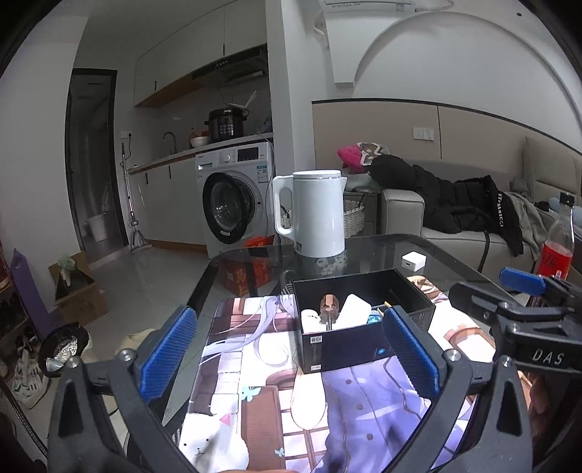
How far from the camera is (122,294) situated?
1.211m

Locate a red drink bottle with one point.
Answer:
(558, 240)

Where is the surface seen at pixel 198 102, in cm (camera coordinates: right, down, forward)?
(-97.3, -149.3, 191.4)

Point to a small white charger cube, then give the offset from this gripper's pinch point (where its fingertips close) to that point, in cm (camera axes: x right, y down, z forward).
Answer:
[413,261], offset (29.4, 1.1, 34.1)

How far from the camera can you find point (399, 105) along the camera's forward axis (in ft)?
4.387

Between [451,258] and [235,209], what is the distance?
4.196 ft

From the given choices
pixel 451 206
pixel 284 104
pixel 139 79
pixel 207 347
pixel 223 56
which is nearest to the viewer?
pixel 207 347

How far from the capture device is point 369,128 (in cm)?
149.3

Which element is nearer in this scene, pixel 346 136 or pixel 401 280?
pixel 401 280

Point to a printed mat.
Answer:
[254,400]

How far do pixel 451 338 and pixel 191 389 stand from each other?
37.5 cm

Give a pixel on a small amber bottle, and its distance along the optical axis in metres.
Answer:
(329, 304), 0.314 metres

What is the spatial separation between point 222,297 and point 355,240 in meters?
0.450

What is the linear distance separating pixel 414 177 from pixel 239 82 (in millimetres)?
1762

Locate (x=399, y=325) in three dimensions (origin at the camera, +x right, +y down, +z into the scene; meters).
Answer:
(0.049, 0.037, 0.086)

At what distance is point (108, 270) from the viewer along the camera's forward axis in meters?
1.578

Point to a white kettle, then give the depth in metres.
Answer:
(314,213), 0.563 metres

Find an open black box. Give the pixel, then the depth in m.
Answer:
(359, 328), 0.227 m

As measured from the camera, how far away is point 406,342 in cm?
7.8

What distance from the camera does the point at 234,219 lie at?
146.8cm

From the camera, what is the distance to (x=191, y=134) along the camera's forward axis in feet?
6.732

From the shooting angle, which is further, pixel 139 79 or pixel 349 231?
pixel 139 79

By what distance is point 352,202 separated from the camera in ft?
4.366
